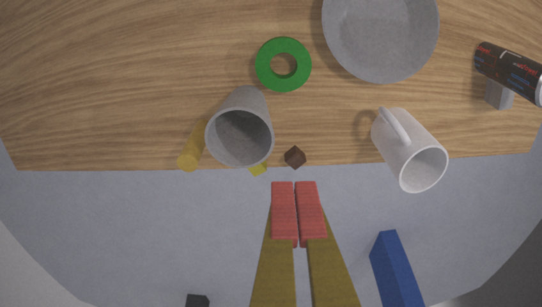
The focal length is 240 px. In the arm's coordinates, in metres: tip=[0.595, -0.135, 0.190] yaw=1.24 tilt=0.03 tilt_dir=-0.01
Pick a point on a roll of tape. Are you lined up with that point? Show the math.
Roll of tape: at (289, 78)
Where the gripper would land: (278, 73)
Error right in the image ≈ 0.012 m
Error up in the image ≈ -0.001 m
Image right, in the arm's axes = (cos(yaw), sin(yaw)) = (cos(1.24), sin(1.24)) = (0.325, 0.946)
Image up, in the arm's axes = (-sin(yaw), cos(yaw)) = (-0.946, 0.325)
Move = error right * image right + error up * image up = 0.012 * (0.325, 0.946) + (-0.001) * (-0.946, 0.325) = (0.005, 0.011) m
Goal = tip + move = (0.595, -0.135) + (0.005, 0.011) = (0.600, -0.124) m
Distance to move = sqrt(0.005^2 + 0.011^2) = 0.012 m
Lined up (within 0.02 m)? 0.012 < 0.02, so yes
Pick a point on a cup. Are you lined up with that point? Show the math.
Cup: at (241, 129)
Where the gripper would land: (278, 73)
Error right in the image ≈ -0.047 m
Error up in the image ≈ -0.061 m
Image right, in the arm's axes = (cos(yaw), sin(yaw)) = (cos(1.24), sin(1.24)) = (0.325, 0.946)
Image up, in the arm's axes = (-sin(yaw), cos(yaw)) = (-0.946, 0.325)
Move = error right * image right + error up * image up = -0.047 * (0.325, 0.946) + (-0.061) * (-0.946, 0.325) = (0.042, -0.064) m
Goal = tip + move = (0.595, -0.135) + (0.042, -0.064) = (0.637, -0.199) m
Distance to move = sqrt(0.042^2 + (-0.064)^2) = 0.077 m
Lined up (within 0.02 m)? 0.077 >= 0.02, so no
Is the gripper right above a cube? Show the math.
Cube: at (294, 157)
Where the gripper would land: (278, 73)
Error right in the image ≈ 0.023 m
Error up in the image ≈ -0.112 m
Image right, in the arm's axes = (cos(yaw), sin(yaw)) = (cos(1.24), sin(1.24)) = (0.325, 0.946)
Image up, in the arm's axes = (-sin(yaw), cos(yaw)) = (-0.946, 0.325)
Move = error right * image right + error up * image up = 0.023 * (0.325, 0.946) + (-0.112) * (-0.946, 0.325) = (0.113, -0.015) m
Goal = tip + move = (0.595, -0.135) + (0.113, -0.015) = (0.708, -0.150) m
Distance to move = sqrt(0.113^2 + (-0.015)^2) = 0.114 m
Lined up (within 0.02 m)? 0.114 >= 0.02, so no
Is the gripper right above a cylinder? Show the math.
Cylinder: at (193, 148)
Where the gripper would land: (278, 73)
Error right in the image ≈ -0.098 m
Error up in the image ≈ -0.062 m
Image right, in the arm's axes = (cos(yaw), sin(yaw)) = (cos(1.24), sin(1.24)) = (0.325, 0.946)
Image up, in the arm's axes = (-sin(yaw), cos(yaw)) = (-0.946, 0.325)
Move = error right * image right + error up * image up = -0.098 * (0.325, 0.946) + (-0.062) * (-0.946, 0.325) = (0.027, -0.113) m
Goal = tip + move = (0.595, -0.135) + (0.027, -0.113) = (0.622, -0.248) m
Distance to move = sqrt(0.027^2 + (-0.113)^2) = 0.116 m
Lined up (within 0.02 m)? 0.116 >= 0.02, so no
